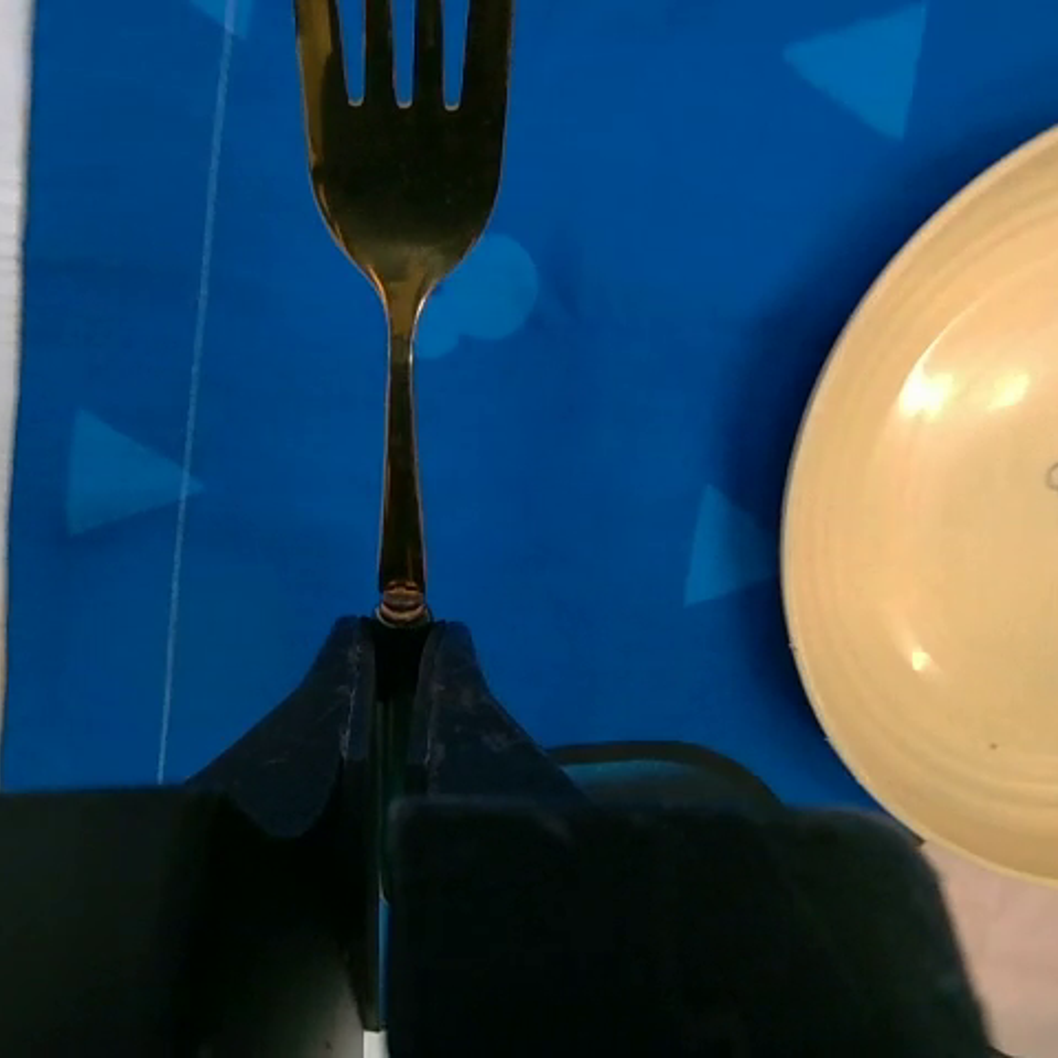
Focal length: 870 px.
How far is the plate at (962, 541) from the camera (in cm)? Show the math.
Physical span ≈ 16.6 cm
Edge pixels: (962, 192), (962, 851)
Span in the image = 851 - 192 = 659 px
Distance = focal length × physical span / span in the image = 870 × 16.6 / 659 = 21.9 cm
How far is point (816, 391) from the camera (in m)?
0.20
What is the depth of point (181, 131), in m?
0.20
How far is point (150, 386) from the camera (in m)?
0.21
